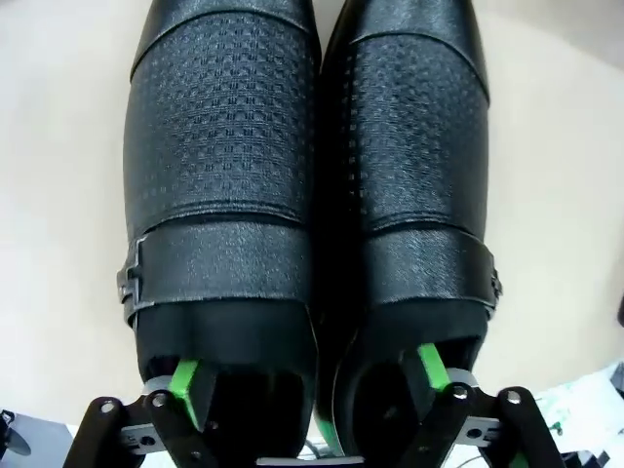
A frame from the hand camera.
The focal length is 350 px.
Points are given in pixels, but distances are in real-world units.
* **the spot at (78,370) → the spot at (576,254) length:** 395 mm
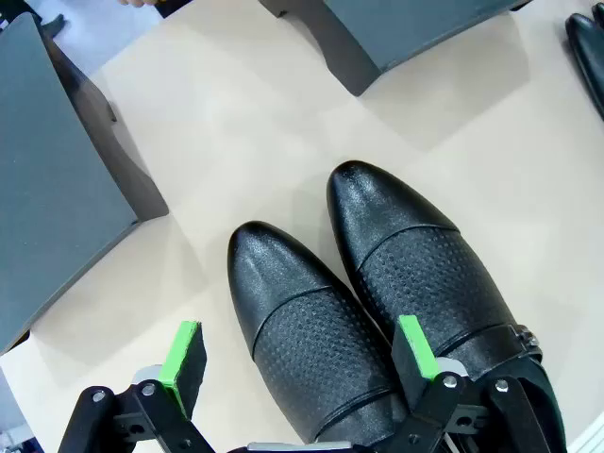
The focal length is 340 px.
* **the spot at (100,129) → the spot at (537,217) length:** 365 mm
